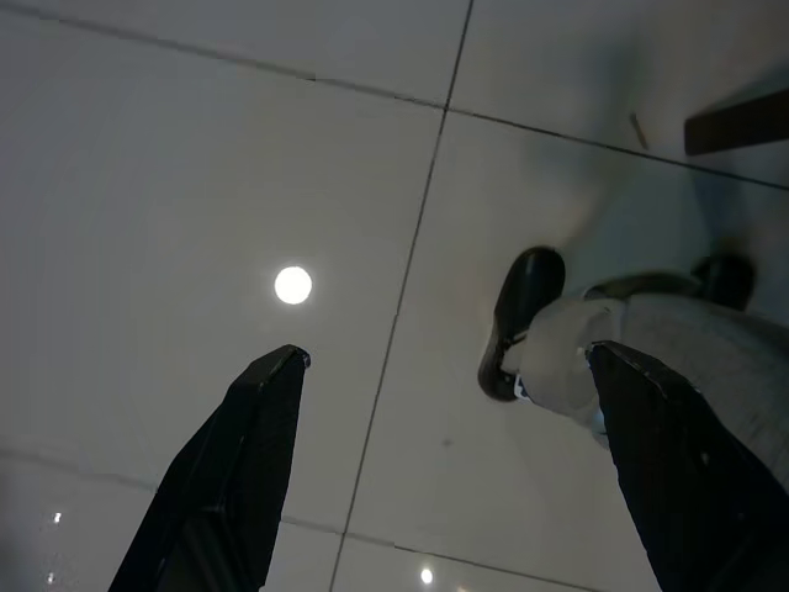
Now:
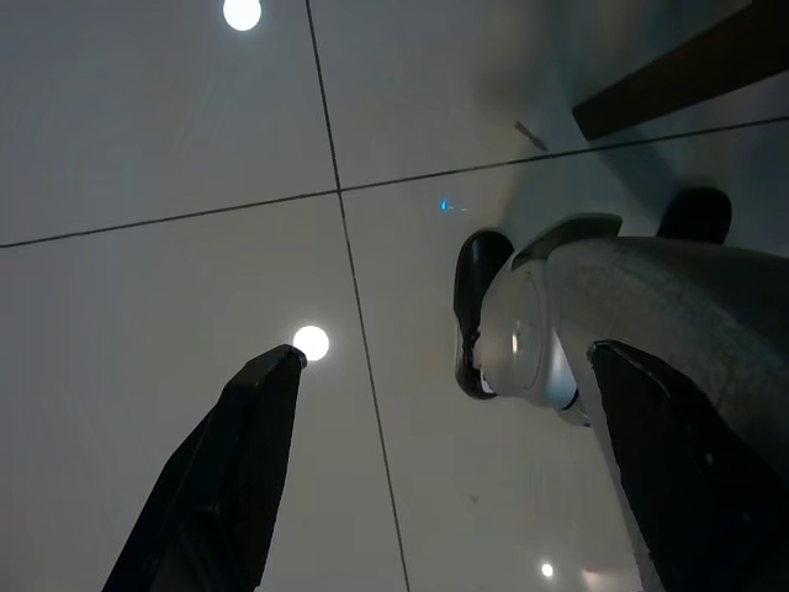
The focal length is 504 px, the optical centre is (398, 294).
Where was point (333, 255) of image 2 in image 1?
[415, 168]
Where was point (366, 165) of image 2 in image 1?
[480, 96]
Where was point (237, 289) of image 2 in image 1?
[313, 164]
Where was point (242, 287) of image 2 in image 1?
[318, 164]
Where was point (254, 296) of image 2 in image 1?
[326, 177]
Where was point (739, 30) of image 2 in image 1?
out of view
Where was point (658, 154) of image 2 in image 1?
[742, 194]
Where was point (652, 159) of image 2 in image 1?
[735, 196]
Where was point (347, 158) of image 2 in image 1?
[465, 82]
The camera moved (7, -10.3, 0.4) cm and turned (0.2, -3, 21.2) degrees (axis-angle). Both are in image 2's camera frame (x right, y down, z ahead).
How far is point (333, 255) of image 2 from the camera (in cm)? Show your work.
In image 1: (415, 168)
Lens distortion: small
Without the rotation = (415, 168) rotated by (-0.2, 3, -21.2) degrees = (394, 167)
Parallax in y = 167 − 255 = -88 px
Pixels from centre = 167 − 294 = -127 px
Depth = (focal length × move down − pixels from centre × move ahead) ÷ parallax = (504 × (-10.3) − (-127) × 0.4) ÷ (-88) = (-5191.2 − (-50.8)) ÷ (-88) = -5140.4 ÷ (-88) = 58.4 cm
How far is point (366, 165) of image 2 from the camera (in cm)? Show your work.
In image 1: (480, 96)
Lens distortion: small
Without the rotation = (480, 96) rotated by (-0.2, 3, -21.2) degrees = (429, 76)
Parallax in y = 76 − 165 = -89 px
Pixels from centre = 76 − 294 = -218 px
Depth = (focal length × move down − pixels from centre × move ahead) ÷ parallax = (504 × (-10.3) − (-218) × 0.4) ÷ (-89) = (-5191.2 − (-87.2)) ÷ (-89) = -5104 ÷ (-89) = 57.3 cm
